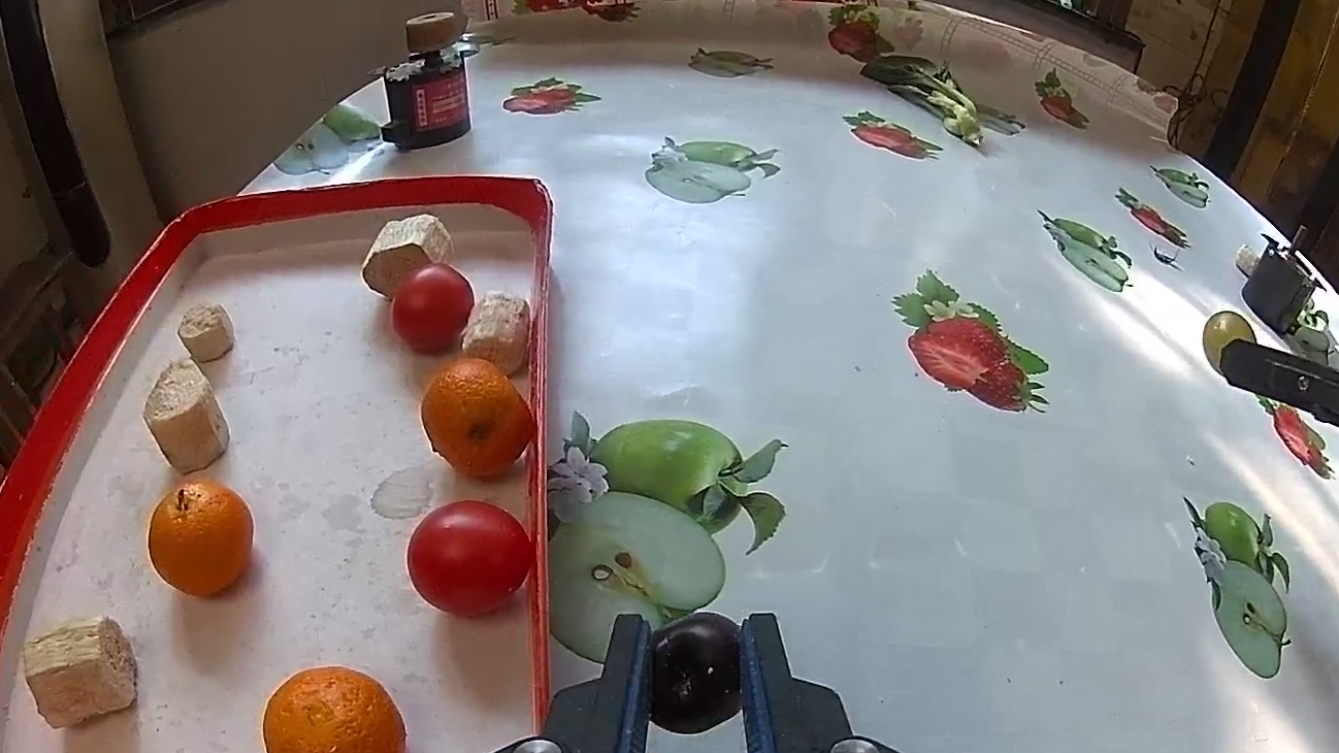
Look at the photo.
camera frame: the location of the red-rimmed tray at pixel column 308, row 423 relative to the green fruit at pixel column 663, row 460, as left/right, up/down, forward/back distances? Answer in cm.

13.0 cm to the left, 1.4 cm up and 1.7 cm back.

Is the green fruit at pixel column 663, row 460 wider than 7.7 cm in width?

No.

